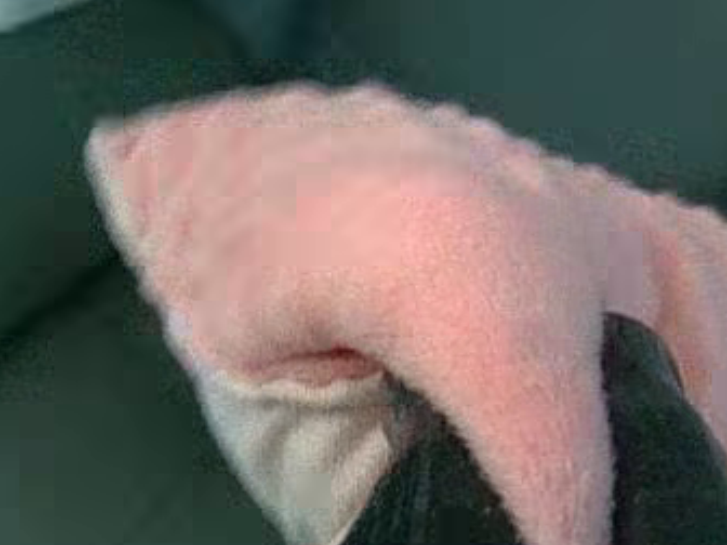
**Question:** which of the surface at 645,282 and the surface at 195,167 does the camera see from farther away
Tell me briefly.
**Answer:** The surface at 195,167 sits farther back.

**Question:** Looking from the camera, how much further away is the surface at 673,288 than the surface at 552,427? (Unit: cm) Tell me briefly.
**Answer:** The surface at 673,288 is 4.6 centimetres farther back.

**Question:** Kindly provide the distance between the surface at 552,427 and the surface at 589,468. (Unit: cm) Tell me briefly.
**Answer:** The distance is about 0.4 centimetres.

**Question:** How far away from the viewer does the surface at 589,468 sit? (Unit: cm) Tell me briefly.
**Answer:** I'd say 6.1 centimetres.

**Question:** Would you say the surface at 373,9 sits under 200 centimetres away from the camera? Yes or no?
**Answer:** Yes.

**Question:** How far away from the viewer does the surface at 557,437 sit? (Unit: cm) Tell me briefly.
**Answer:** It's 6.1 centimetres away.

